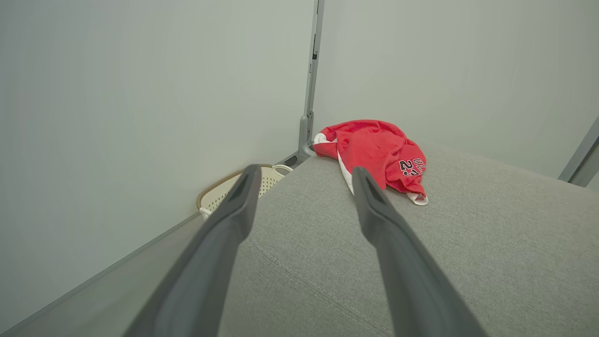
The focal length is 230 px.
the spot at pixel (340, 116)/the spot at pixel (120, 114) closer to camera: The spot at pixel (120, 114).
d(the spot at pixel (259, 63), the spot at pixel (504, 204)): 66.0 cm.
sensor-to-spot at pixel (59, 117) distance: 35.1 cm.
